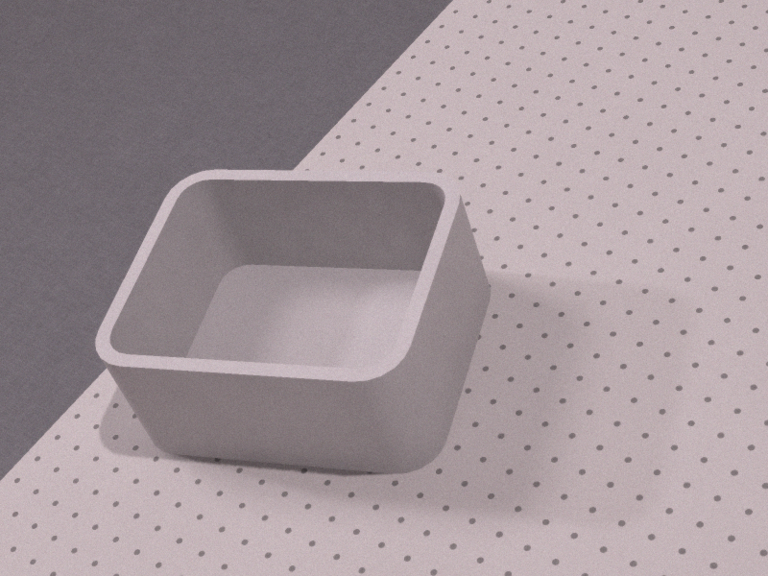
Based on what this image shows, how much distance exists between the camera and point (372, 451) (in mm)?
434

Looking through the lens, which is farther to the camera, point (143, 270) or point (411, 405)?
point (143, 270)

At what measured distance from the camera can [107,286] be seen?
1633 mm

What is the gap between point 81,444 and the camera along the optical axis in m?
0.480

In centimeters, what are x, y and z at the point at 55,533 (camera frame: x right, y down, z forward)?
(-9.9, 7.4, 45.8)

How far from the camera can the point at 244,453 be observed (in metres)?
0.455

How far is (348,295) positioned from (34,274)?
124.7 centimetres

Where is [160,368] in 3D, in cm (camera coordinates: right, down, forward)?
(-6.3, 2.3, 43.2)

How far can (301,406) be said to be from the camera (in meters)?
0.426

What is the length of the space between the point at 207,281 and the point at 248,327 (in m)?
0.023

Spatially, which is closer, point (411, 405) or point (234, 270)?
point (411, 405)

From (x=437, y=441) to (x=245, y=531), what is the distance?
0.061 metres

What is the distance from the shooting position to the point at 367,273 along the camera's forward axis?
49.3 cm

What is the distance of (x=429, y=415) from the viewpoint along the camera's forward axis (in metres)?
0.430

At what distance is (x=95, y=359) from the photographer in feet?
5.126

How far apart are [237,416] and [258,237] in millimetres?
79

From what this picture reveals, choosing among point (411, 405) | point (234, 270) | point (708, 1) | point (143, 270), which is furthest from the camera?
point (708, 1)

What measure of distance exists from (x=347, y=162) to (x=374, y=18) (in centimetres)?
132.2

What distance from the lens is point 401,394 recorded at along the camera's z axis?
16.39 inches

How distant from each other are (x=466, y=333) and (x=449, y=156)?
91 millimetres

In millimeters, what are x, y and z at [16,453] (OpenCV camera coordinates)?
(-361, 163, 1503)

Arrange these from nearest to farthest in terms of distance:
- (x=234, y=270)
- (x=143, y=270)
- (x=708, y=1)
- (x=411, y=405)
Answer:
(x=411, y=405), (x=143, y=270), (x=234, y=270), (x=708, y=1)
